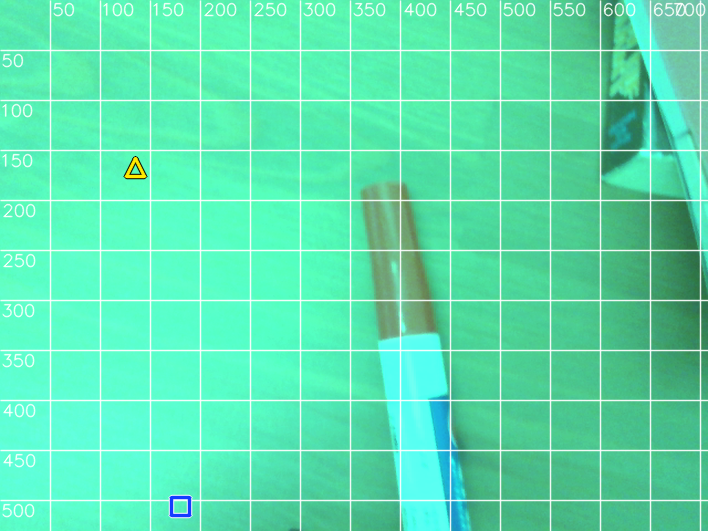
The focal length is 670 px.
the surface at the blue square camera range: 0.174 m
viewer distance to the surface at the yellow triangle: 0.187 m
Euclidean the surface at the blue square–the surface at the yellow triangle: 0.091 m
